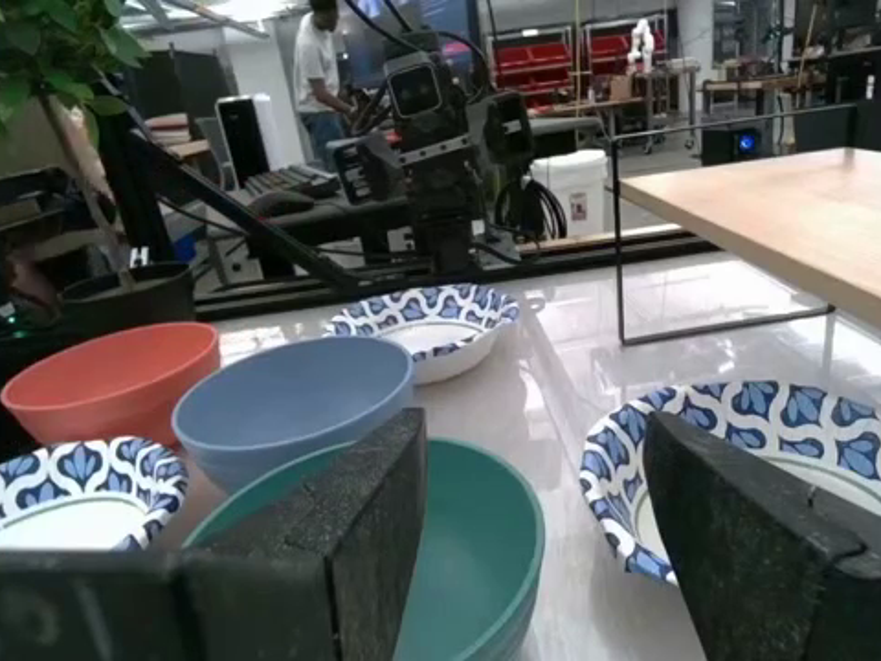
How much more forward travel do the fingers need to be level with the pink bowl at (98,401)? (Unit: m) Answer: 0.266 m
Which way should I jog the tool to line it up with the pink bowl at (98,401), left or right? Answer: left
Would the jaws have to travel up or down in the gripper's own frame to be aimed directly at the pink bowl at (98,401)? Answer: down
